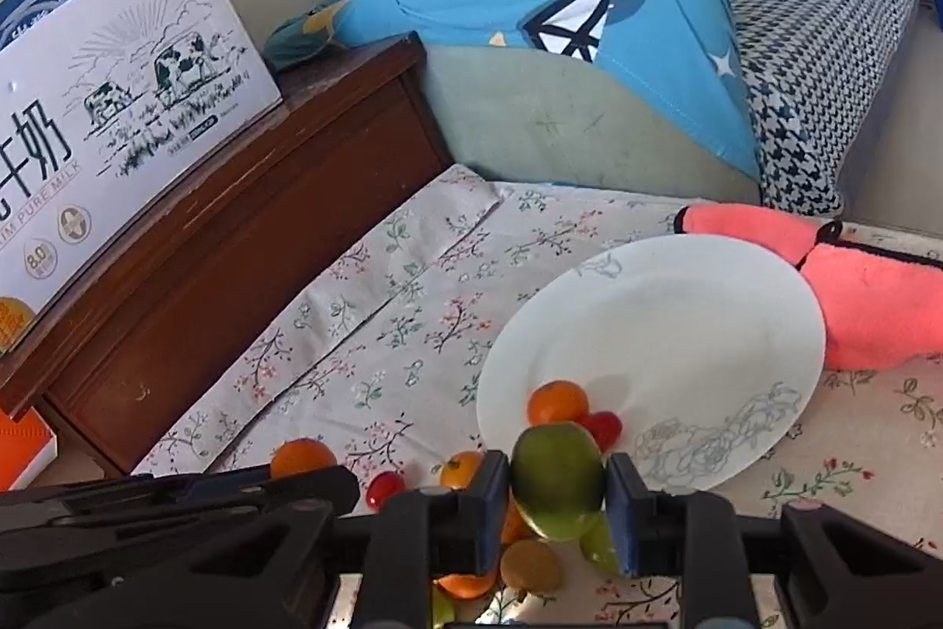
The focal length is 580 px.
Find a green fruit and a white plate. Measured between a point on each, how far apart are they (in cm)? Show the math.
Green fruit: pixel (555, 464), depth ~ 13.2 cm
White plate: pixel (698, 338), depth ~ 33.4 cm
Difference in the image plane ~ 8.9 cm
Depth difference = 33.4 - 13.2 = 20.2 cm
Total distance = sqrt(difference in the image plane**2 + depth difference**2) = sqrt(8.9**2 + 20.2**2) = 22.1 cm
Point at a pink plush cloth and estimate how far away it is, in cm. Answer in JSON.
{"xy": [887, 307], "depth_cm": 26.9}
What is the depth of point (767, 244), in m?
0.35
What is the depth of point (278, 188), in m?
0.45
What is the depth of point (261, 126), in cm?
43.6
